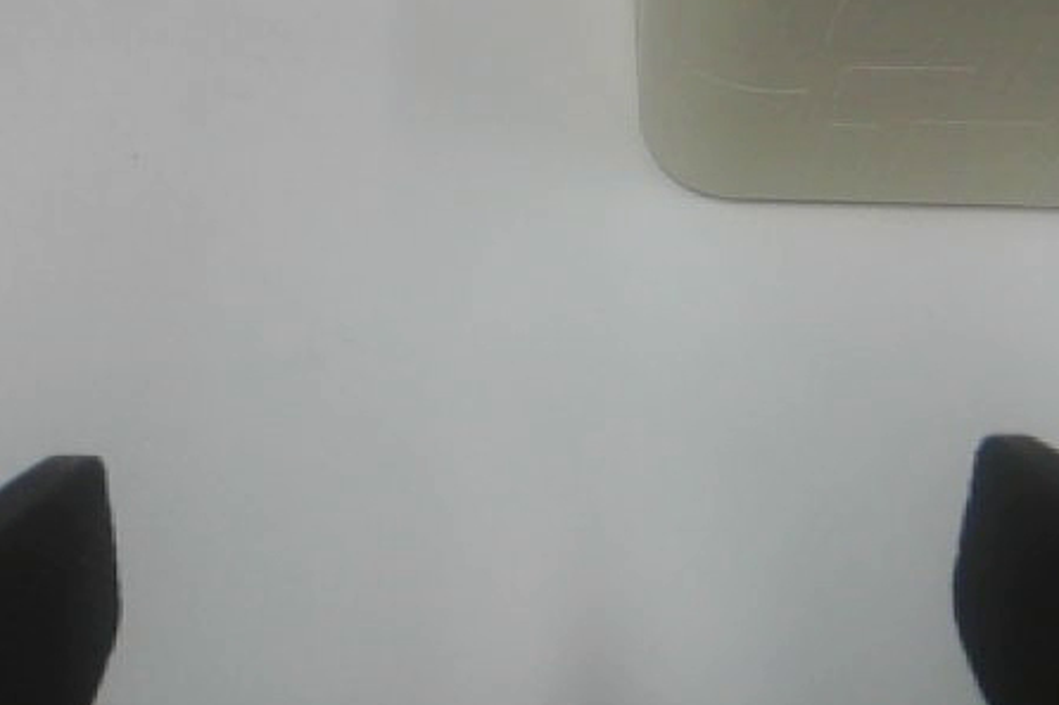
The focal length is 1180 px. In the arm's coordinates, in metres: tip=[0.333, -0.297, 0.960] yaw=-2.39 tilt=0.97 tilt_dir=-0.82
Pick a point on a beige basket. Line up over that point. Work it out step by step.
Beige basket: pixel (958, 3)
Spot straight below the gripper: below the picture
Error right in the picture ≈ 0.116 m
Error up in the picture ≈ 0.183 m
Picture right, in the arm's axes = (cos(yaw), sin(yaw)) = (cos(-2.39), sin(-2.39)) = (-0.731, -0.683)
Picture up, in the arm's axes = (-sin(yaw), cos(yaw)) = (0.683, -0.731)
Move = error right × picture right + error up × picture up = 0.116 × (-0.731, -0.683) + 0.183 × (0.683, -0.731) = (0.040, -0.213) m
New position = tip + move = (0.333, -0.297) + (0.040, -0.213) = (0.373, -0.510) m
Distance to move = √(0.040² + (-0.213)²) = 0.217 m
Lined up before moving (within 0.02 m)? 0.217 ≥ 0.02, so no
